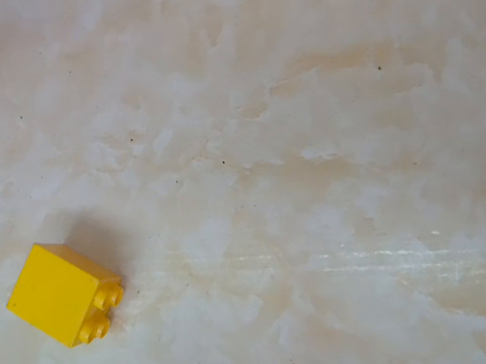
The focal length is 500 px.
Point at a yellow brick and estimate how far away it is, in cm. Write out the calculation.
Position in the image: (67, 292)
Edges: (21, 271), (109, 319)
Apparent size = √((109 - 21)² + (319 - 271)²) = 100 px
True size ≈ 4.7 cm
Distance from the camera = focal length · true size / apparent size = 500 · 4.7 / 100 = 23.5 cm
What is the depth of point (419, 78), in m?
0.238
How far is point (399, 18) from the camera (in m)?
0.244
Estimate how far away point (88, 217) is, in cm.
26.7
